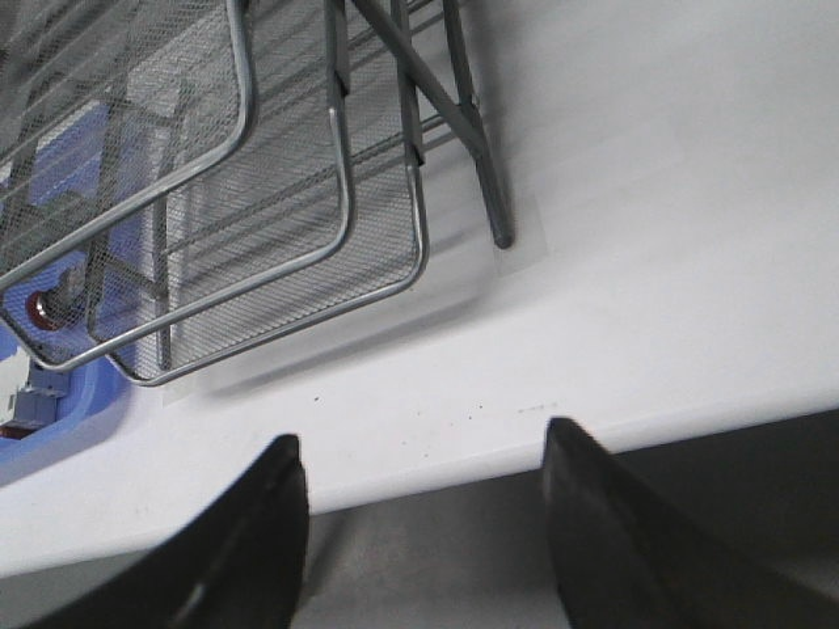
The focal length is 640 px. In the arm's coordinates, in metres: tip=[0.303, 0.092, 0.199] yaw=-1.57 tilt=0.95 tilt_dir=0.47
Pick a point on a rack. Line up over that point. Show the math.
Rack: pixel (281, 236)
Spot straight below the gripper: (688, 549)
Offset right in the image: about -0.230 m
Offset up in the image: about 0.217 m
Image right, in the arm's axes = (cos(yaw), sin(yaw)) = (cos(-1.57), sin(-1.57)) = (0.001, -1.000)
Image up, in the arm's axes = (-sin(yaw), cos(yaw)) = (1.000, 0.001)
Move = offset right * image right + offset up * image up = -0.230 * (0.001, -1.000) + 0.217 * (1.000, 0.001) = (0.217, 0.230) m
Goal = tip + move = (0.303, 0.092) + (0.217, 0.230) = (0.520, 0.322) m
Length of the move = sqrt(0.217^2 + 0.230^2) = 0.316 m
Lined up already (within 0.02 m)? 0.316 >= 0.02, so no
